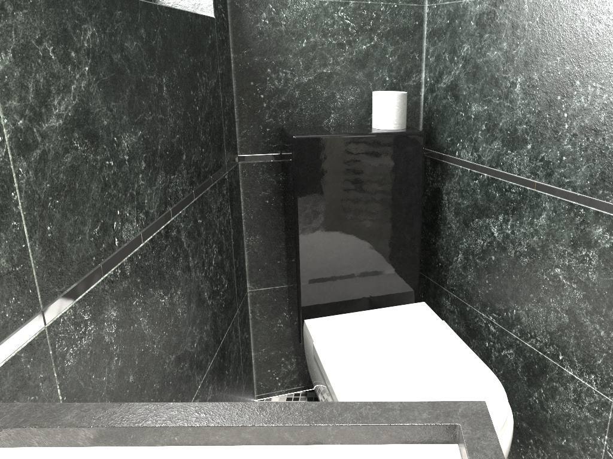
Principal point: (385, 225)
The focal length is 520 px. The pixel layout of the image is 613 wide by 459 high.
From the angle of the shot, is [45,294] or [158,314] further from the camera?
[158,314]

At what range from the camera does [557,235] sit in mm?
1575

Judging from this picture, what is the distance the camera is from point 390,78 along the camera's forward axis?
205cm

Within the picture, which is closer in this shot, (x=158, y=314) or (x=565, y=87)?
(x=158, y=314)

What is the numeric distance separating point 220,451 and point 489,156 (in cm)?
143

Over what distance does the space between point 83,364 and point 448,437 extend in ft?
2.13

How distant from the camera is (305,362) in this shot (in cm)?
230

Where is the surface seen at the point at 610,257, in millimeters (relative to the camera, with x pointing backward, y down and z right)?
(-1416, 88, 612)

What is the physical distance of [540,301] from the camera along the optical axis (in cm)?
168

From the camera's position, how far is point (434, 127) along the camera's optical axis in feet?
6.80

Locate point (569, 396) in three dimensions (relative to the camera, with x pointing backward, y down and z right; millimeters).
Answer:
(-1623, 531, 571)

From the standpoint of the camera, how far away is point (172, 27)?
1275mm

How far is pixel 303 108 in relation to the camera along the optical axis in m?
1.97

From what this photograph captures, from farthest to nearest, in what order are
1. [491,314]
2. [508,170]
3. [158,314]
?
[491,314], [508,170], [158,314]

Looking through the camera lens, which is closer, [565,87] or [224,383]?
[565,87]

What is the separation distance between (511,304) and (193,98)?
1.20 meters

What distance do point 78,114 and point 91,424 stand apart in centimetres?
53

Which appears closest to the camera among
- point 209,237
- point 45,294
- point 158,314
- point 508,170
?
point 45,294

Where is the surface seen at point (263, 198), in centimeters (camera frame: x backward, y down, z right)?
(-202, -11, -47)

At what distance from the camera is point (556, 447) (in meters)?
1.70

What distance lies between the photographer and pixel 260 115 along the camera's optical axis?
1924 millimetres

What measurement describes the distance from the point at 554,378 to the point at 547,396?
8cm

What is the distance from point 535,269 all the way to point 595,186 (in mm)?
364
